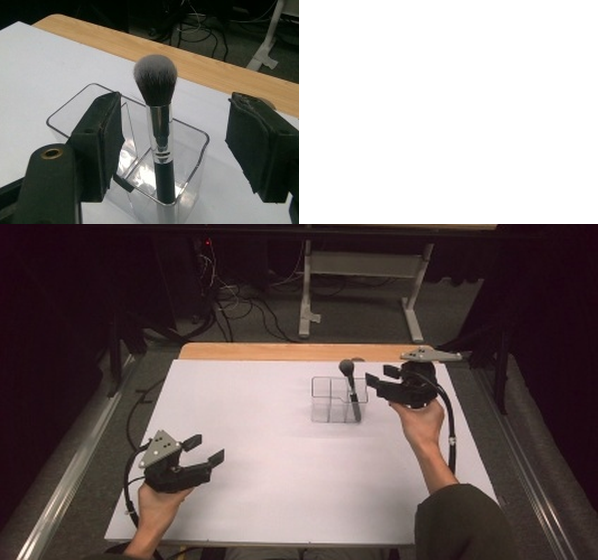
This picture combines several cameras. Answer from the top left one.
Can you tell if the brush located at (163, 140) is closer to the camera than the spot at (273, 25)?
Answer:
yes
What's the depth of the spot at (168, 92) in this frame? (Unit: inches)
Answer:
Close to 7.0in.
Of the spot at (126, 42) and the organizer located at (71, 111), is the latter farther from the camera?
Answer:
no
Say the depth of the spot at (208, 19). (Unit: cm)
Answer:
Around 186.2cm.
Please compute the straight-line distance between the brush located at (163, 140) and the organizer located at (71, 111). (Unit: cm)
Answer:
I'd say 9.5cm.
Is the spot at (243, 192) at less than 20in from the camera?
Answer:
yes
